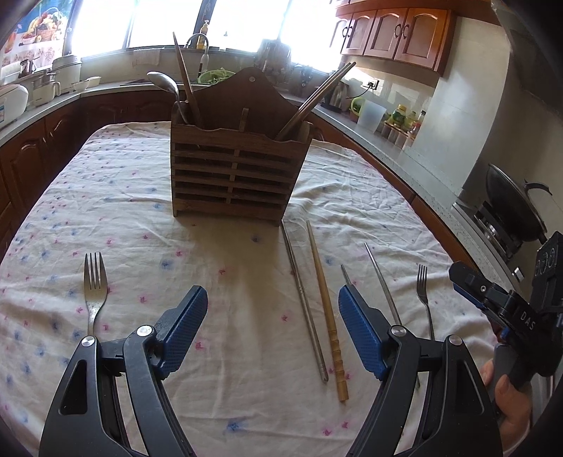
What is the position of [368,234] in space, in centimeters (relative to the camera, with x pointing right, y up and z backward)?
(15.9, -0.6, -32.7)

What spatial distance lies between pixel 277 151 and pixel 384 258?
219 mm

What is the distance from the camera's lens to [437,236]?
1.435 feet

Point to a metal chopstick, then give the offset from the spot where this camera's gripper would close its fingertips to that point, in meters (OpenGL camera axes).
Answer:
[302, 298], offset (0.032, -0.034, -0.079)

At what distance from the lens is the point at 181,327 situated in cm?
7.9

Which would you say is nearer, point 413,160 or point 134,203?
point 134,203

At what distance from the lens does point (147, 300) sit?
0.165 m

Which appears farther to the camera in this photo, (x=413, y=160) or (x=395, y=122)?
(x=395, y=122)

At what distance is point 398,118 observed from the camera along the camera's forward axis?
1010 mm

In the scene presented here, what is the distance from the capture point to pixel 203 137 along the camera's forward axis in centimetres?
19.4

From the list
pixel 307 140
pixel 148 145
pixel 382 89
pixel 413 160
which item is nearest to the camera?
pixel 307 140

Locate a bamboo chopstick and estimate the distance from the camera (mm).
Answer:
(327,309), 204 mm

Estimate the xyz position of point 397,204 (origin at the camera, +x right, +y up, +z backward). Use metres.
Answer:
(0.300, 0.062, -0.448)

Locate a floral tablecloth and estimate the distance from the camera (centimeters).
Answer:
(141, 197), 26.0 centimeters

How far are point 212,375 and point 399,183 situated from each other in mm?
665

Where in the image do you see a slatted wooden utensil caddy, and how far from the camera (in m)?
(236, 176), 0.233 m

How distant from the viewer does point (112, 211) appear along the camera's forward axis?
8.91 inches

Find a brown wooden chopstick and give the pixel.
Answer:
(184,77)

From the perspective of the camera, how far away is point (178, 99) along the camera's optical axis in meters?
0.170

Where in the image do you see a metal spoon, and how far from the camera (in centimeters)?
(165, 84), 14.5 centimeters

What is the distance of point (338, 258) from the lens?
0.269 m

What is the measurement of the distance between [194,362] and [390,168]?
70.6 centimetres

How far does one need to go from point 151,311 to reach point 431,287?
37.8cm
